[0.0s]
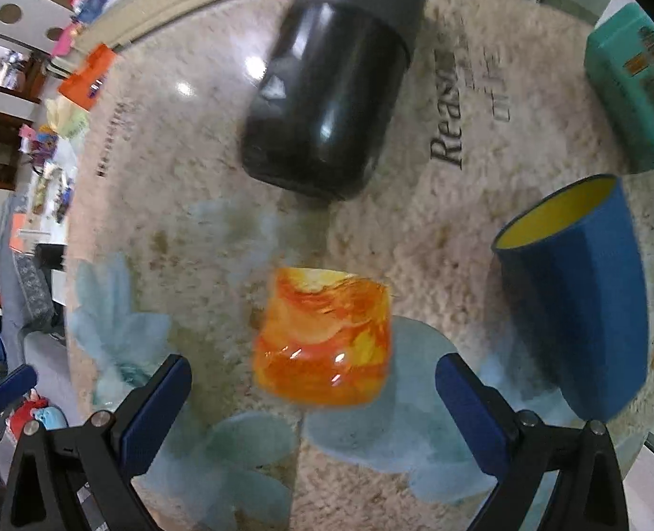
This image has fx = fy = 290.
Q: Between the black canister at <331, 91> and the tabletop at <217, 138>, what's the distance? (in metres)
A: 0.117 metres.
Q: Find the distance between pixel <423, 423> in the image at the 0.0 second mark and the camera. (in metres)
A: 0.156 metres.
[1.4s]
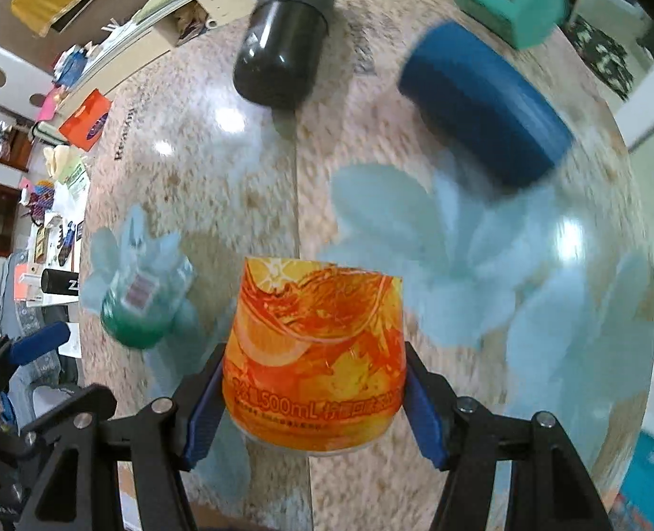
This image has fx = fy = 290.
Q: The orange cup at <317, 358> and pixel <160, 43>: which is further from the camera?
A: Pixel <160, 43>.
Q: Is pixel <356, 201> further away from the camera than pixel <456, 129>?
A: Yep.
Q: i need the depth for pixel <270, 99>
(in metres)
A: 0.214 metres.
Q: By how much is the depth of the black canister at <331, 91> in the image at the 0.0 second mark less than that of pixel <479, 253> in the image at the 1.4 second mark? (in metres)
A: 0.079 metres.
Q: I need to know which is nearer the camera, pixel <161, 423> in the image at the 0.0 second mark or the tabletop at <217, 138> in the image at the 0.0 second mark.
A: Pixel <161, 423> in the image at the 0.0 second mark.
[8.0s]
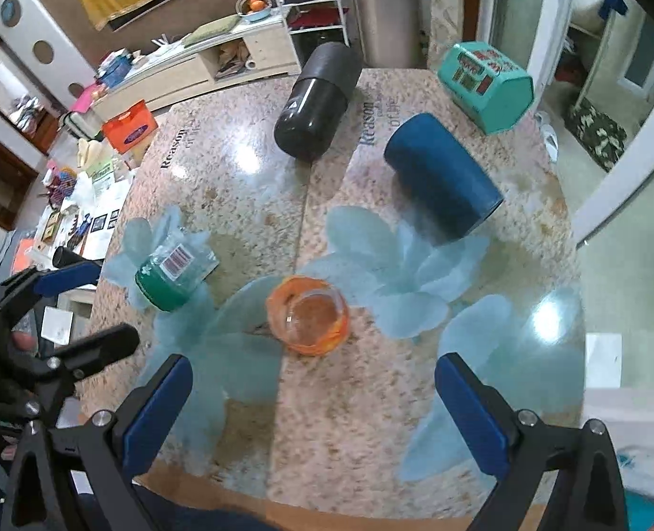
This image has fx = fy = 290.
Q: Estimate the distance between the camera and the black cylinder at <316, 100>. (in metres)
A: 0.289 metres.
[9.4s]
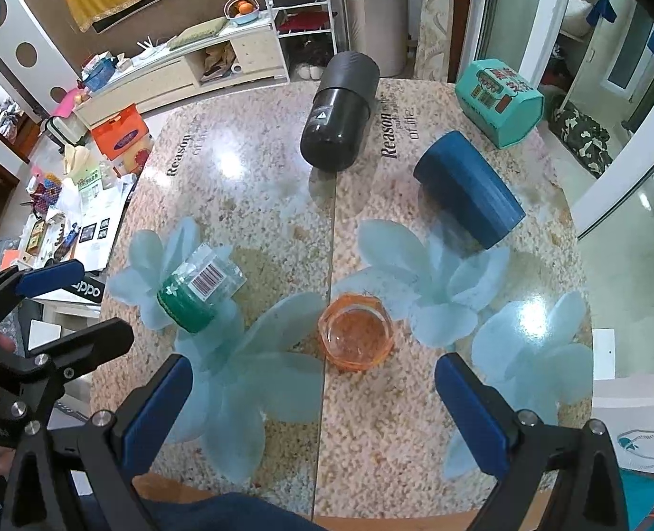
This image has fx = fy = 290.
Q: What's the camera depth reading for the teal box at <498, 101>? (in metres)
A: 0.267 metres.
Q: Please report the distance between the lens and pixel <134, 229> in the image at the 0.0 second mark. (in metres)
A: 0.210 metres.
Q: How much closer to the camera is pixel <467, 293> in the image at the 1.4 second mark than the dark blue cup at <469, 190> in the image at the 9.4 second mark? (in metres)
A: 0.065 metres.
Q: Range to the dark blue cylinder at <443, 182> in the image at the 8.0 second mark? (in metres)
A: 0.241 metres.
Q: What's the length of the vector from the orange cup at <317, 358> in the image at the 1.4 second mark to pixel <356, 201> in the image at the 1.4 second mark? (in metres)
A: 0.154 metres.
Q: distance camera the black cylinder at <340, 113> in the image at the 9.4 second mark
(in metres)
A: 0.288 metres.
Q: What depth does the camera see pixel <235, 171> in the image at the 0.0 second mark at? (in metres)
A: 0.183 metres.
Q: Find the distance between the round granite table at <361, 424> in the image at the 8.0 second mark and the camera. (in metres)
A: 0.232 metres.
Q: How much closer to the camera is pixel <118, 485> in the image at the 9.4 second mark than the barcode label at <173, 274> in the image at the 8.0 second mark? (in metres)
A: 0.221 metres.
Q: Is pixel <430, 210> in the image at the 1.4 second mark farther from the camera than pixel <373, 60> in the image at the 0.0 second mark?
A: Yep.
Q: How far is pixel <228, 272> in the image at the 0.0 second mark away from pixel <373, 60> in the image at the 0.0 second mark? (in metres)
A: 0.152 metres.
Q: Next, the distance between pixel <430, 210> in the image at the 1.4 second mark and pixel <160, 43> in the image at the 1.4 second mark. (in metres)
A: 1.936 metres.
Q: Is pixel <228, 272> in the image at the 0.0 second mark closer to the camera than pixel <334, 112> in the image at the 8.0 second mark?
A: Yep.
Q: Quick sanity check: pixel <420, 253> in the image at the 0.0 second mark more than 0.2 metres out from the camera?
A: Nope.
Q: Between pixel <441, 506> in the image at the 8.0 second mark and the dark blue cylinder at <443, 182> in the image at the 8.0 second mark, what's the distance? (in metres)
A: 0.303 metres.
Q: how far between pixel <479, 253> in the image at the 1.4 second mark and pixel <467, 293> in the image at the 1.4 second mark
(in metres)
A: 0.030 metres.
